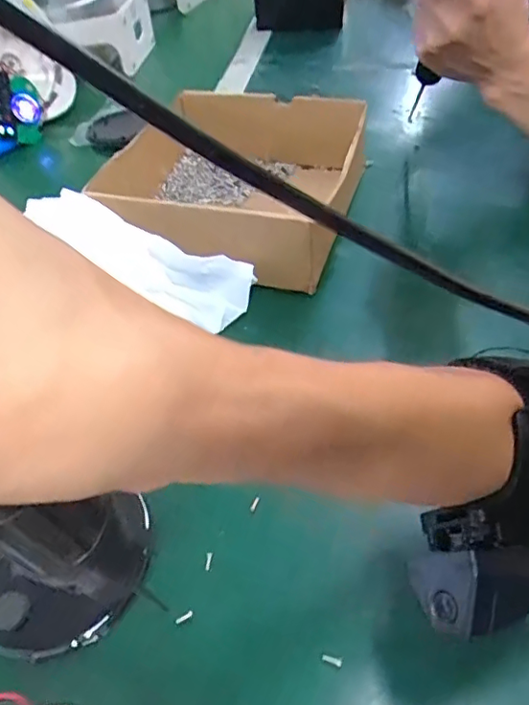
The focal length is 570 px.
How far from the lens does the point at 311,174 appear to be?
58.8 centimetres

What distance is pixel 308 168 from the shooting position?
0.587 m

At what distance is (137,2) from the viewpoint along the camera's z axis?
843 millimetres

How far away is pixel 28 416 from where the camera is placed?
3.96 inches

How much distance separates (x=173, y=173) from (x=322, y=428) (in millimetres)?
492

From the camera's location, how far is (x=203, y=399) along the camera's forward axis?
0.419 ft

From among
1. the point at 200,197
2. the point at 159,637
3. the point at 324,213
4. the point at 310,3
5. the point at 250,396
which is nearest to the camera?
the point at 250,396

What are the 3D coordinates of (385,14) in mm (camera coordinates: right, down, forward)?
(166, -462, 774)

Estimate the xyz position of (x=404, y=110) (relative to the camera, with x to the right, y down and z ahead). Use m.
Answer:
(0.162, -0.278, 0.651)

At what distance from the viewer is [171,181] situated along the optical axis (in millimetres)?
579

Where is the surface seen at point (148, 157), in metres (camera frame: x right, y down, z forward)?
(-0.112, -0.188, 0.545)

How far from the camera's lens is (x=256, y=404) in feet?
0.450

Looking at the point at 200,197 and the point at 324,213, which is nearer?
the point at 324,213

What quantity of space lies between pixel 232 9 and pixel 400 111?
1.680 ft

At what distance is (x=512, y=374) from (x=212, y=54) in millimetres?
1007

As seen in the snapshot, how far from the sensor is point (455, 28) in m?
0.421

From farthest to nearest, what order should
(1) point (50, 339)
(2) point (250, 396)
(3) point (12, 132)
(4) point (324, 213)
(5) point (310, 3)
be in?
(5) point (310, 3), (3) point (12, 132), (4) point (324, 213), (2) point (250, 396), (1) point (50, 339)

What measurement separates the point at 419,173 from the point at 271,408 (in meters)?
0.518

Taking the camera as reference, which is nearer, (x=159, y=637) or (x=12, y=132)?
(x=159, y=637)

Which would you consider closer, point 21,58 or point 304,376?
point 304,376

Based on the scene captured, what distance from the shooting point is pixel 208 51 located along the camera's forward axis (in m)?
1.035

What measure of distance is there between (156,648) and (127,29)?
800mm
